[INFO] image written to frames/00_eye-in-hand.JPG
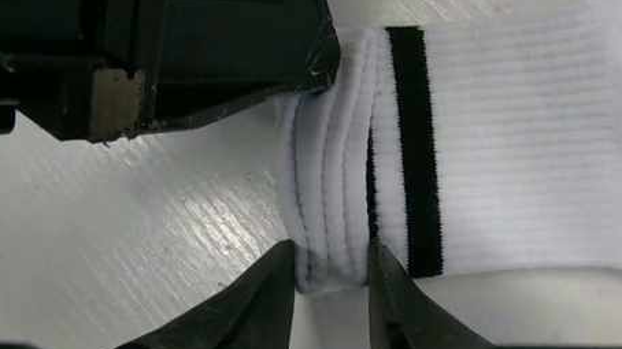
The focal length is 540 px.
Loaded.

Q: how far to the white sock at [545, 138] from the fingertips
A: 2.7 in
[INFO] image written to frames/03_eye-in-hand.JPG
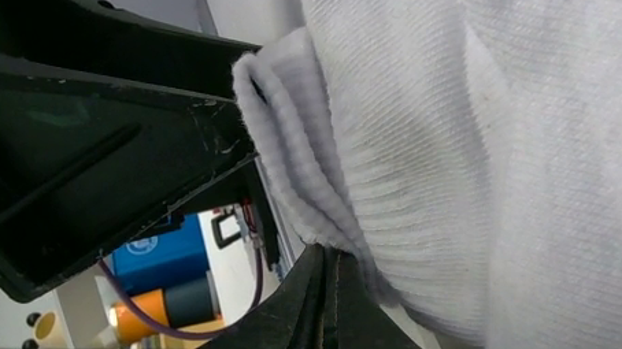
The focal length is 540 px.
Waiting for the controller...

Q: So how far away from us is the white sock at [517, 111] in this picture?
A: 3.0 in
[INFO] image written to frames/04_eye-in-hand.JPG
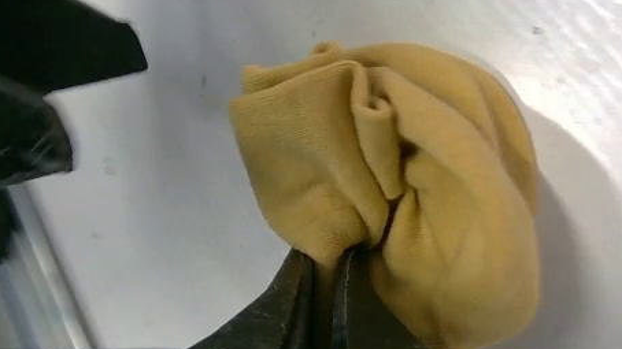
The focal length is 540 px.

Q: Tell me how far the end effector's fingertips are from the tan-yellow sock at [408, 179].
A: 1.6 in
